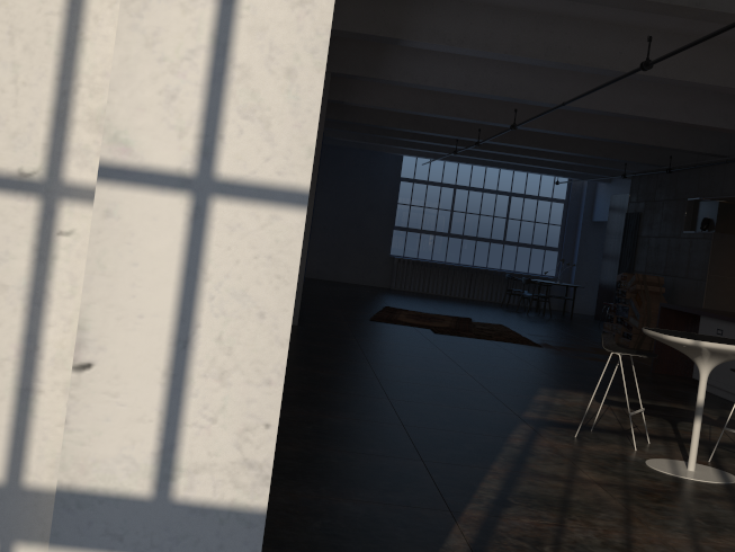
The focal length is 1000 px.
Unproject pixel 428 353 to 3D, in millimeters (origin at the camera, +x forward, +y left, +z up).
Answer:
(12363, -751, -950)

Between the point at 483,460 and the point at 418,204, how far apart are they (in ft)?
67.4

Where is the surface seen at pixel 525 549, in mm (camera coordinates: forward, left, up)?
(4694, -735, -1270)

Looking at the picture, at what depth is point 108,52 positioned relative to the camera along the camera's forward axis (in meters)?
2.01

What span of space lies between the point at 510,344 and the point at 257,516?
13.4m

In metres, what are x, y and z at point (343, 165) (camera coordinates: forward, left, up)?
(26.52, 0.63, 2.96)

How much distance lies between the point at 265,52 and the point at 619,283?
1743 cm

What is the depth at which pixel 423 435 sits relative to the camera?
7.09m

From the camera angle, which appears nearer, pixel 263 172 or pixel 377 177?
pixel 263 172

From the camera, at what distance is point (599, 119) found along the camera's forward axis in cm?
1662

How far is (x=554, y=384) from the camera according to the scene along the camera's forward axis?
35.9 feet

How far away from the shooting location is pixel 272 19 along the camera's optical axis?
1.89 m

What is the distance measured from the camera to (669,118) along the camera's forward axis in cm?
1376

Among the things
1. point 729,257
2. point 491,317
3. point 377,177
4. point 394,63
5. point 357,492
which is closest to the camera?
point 357,492

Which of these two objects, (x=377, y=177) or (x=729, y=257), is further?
(x=377, y=177)

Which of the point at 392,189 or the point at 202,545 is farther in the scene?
the point at 392,189

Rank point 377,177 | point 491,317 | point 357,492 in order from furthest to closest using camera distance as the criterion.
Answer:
point 377,177 → point 491,317 → point 357,492

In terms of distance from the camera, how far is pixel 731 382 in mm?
11542

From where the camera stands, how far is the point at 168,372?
1.91 meters

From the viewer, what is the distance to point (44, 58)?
1996mm

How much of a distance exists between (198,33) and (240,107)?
0.53ft

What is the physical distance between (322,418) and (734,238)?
11306 mm

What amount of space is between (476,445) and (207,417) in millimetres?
5252
